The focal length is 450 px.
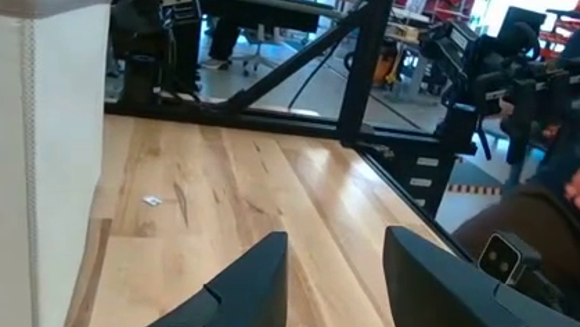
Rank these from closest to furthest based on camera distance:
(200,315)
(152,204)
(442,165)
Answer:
(200,315) < (152,204) < (442,165)

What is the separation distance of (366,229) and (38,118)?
0.410 meters

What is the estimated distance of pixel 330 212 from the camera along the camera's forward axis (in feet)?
1.829

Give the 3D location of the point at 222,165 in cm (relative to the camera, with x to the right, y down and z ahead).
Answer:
(-9.3, 0.3, 62.1)

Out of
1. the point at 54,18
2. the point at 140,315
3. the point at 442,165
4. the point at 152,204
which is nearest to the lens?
the point at 54,18

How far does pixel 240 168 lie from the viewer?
624 millimetres

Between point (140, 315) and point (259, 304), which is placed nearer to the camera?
point (259, 304)

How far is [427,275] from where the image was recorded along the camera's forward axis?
0.079 m

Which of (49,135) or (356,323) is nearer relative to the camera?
(49,135)

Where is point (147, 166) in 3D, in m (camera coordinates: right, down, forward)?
(-0.179, 0.005, 0.566)

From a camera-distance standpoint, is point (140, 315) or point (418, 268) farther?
point (140, 315)

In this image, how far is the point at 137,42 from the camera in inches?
27.21

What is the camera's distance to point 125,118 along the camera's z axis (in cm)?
71.3

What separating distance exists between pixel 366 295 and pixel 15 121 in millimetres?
324

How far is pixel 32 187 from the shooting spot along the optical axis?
0.193 meters

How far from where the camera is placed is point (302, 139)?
807 mm

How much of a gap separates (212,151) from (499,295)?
1.993ft

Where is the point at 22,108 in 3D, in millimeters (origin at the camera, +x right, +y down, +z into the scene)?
(-106, -22, 178)

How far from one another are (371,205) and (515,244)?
0.200m

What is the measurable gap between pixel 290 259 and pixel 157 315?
146 mm

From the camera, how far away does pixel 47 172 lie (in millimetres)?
212

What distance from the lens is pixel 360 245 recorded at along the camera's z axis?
49.5 centimetres

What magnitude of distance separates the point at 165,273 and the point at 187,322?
1.115 feet
